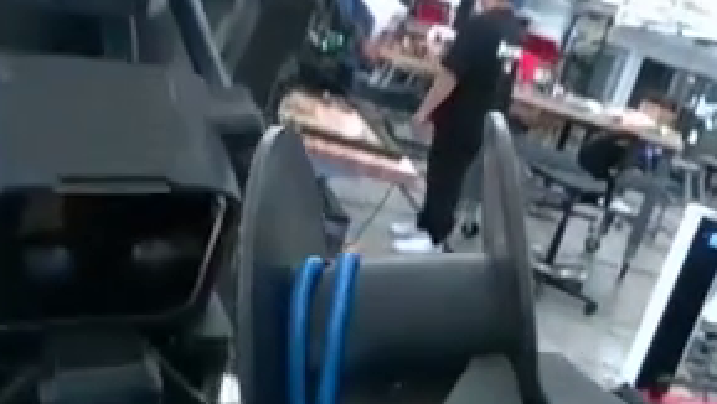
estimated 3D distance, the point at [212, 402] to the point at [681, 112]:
5108 millimetres
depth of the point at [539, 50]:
5244 millimetres
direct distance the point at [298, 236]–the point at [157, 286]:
57 millimetres
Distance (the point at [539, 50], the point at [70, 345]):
5329 millimetres
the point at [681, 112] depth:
4829 millimetres
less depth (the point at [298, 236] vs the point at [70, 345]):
the point at [298, 236]
